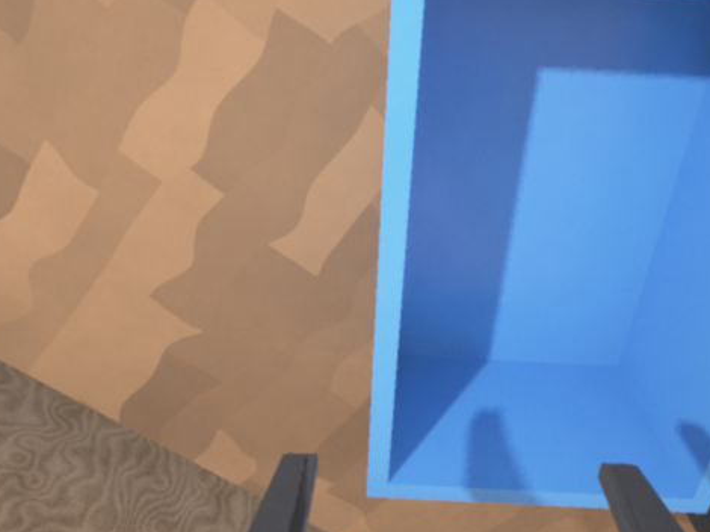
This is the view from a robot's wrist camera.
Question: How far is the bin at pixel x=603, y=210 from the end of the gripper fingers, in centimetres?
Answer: From the end effector fingertips to the bin it is 15.4 cm.

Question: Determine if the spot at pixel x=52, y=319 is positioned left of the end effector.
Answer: yes

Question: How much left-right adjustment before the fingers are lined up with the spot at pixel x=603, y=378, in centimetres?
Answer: In the left-right direction, the spot at pixel x=603, y=378 is displaced from the claw by 8.9 cm right.

